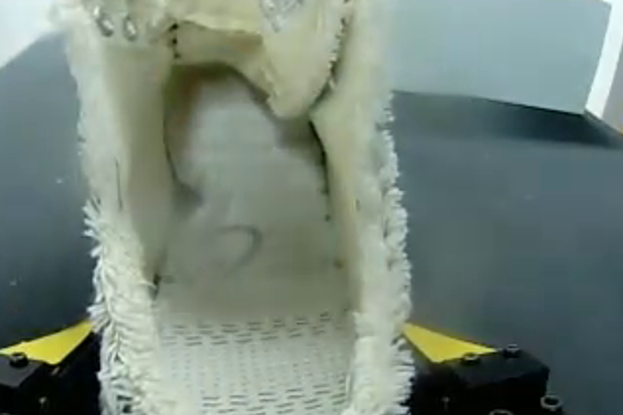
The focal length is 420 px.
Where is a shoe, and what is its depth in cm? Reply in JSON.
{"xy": [248, 290], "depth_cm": 12.1}
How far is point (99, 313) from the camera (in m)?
0.087
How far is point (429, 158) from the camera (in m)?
0.240
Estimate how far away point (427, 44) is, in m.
0.320
